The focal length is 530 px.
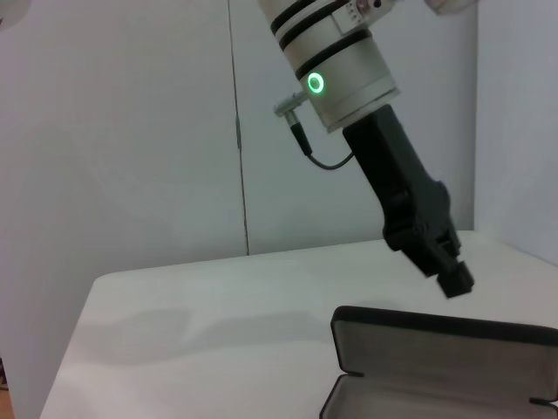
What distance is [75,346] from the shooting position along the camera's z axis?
0.54 m

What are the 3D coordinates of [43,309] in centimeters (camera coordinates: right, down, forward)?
(-36.2, 14.7, 79.8)

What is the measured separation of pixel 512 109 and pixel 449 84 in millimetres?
115

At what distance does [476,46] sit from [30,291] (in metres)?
0.75

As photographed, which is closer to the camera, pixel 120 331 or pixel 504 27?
pixel 120 331

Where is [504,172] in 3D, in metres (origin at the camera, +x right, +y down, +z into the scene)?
(0.309, -0.055, 0.749)

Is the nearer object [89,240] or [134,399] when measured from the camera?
[134,399]

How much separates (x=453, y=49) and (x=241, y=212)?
1.300 ft

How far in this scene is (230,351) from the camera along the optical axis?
1.678 feet

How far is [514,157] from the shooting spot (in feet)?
2.38

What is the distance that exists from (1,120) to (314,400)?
0.57 m

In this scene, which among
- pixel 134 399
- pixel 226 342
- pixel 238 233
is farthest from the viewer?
pixel 238 233

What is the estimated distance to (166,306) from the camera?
0.62m

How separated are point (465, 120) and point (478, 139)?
0.127 feet

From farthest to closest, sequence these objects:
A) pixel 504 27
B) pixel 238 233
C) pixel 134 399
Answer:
pixel 238 233
pixel 504 27
pixel 134 399

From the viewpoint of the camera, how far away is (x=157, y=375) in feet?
1.55

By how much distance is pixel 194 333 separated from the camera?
553 millimetres

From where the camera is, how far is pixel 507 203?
75.1 centimetres

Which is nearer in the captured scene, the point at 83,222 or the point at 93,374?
the point at 93,374

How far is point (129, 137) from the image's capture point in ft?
2.46

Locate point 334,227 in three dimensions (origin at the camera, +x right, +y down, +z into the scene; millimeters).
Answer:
(79, 26, 841)

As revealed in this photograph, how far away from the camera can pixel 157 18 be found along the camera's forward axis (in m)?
0.71

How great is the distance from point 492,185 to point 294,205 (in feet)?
0.96
